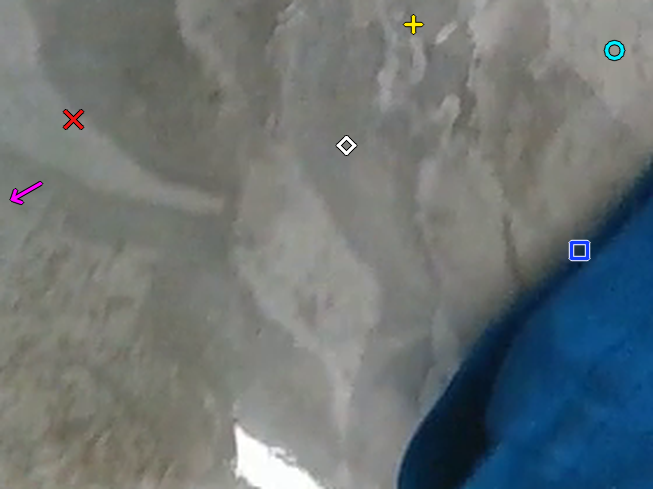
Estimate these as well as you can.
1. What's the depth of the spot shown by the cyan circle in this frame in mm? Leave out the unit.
91
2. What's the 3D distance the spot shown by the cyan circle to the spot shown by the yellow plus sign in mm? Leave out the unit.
21
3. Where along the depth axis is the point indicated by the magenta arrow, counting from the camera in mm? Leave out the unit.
93
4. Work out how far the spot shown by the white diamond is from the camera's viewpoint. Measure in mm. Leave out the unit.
93
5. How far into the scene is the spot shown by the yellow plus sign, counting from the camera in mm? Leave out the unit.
89
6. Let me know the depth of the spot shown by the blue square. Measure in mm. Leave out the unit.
99
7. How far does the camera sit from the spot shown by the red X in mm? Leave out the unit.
90
